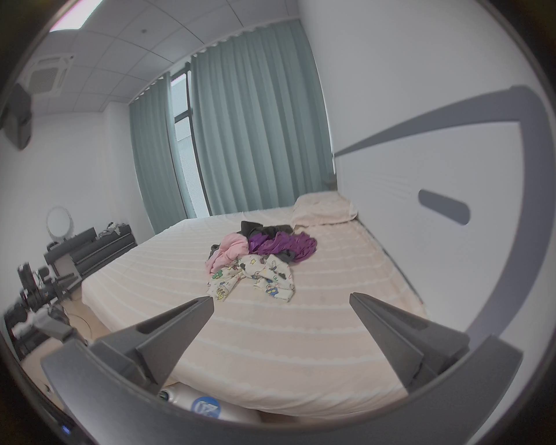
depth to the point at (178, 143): 1.92 m
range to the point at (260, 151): 1.68 m
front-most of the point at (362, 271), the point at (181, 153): the point at (362, 271)
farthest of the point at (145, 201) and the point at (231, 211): the point at (145, 201)
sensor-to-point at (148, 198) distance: 2.29 m
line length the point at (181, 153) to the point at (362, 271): 2.65 m
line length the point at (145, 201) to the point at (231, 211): 2.00 m
